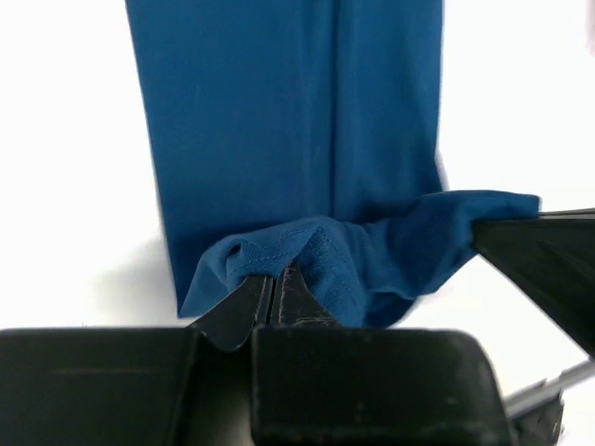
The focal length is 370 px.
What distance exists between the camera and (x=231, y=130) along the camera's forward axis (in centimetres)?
23.0

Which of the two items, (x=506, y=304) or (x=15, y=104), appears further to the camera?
(x=506, y=304)

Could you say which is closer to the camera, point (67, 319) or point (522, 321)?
point (67, 319)

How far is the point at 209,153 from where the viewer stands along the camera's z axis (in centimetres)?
22.9

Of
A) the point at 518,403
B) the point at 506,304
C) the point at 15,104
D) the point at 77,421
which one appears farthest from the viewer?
the point at 518,403

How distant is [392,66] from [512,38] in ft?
0.468

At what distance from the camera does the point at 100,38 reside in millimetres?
196

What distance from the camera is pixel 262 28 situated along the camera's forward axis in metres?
0.224

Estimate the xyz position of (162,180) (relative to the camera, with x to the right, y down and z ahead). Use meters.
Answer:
(-0.081, -0.026, 0.222)

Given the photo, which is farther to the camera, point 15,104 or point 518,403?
point 518,403

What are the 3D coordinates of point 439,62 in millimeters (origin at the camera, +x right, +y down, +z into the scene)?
(108, -123, 285)

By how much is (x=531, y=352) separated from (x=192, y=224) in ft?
1.381

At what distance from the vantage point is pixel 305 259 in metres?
0.153

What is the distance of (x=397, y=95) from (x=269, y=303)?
0.224 metres

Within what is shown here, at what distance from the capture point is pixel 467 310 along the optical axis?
1.204 ft

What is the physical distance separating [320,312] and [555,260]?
134 mm

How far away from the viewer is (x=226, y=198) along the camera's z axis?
0.237 metres

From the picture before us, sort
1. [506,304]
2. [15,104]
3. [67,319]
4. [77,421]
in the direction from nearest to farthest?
1. [77,421]
2. [15,104]
3. [67,319]
4. [506,304]

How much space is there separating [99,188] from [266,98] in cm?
11.4

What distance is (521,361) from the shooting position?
42.6cm

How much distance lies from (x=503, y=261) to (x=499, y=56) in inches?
9.04

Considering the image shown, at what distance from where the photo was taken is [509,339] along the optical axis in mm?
407

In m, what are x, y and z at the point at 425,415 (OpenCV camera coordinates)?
(0.010, 0.016, 0.030)
